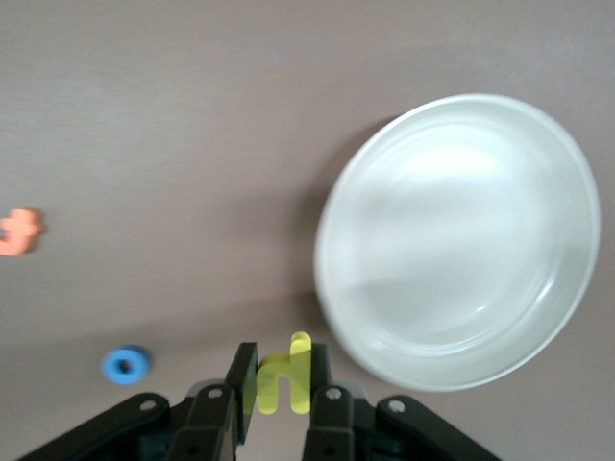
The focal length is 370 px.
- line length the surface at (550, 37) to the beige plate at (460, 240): 15.2 centimetres
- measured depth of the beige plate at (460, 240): 26.0 centimetres
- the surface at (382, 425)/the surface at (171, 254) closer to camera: The surface at (382, 425)
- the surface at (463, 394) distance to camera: 29.1 centimetres
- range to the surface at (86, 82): 21.5 centimetres
